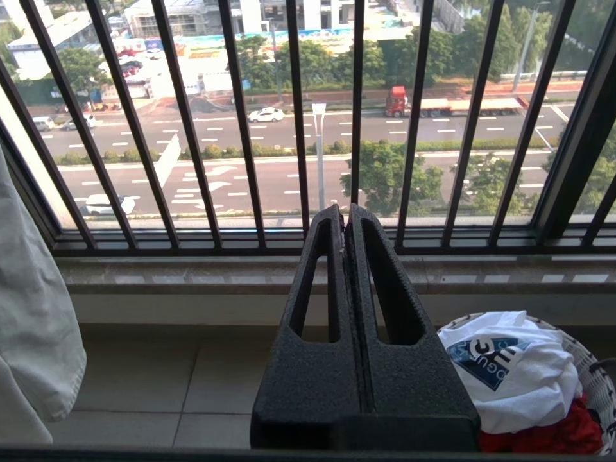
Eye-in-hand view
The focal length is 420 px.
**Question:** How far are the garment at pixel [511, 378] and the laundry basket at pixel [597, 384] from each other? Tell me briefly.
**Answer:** Looks like 23.6 cm.

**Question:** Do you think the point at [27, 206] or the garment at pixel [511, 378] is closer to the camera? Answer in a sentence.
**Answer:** The garment at pixel [511, 378] is the nearer one.

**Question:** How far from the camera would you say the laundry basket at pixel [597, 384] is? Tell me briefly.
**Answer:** About 84.8 cm from the camera.

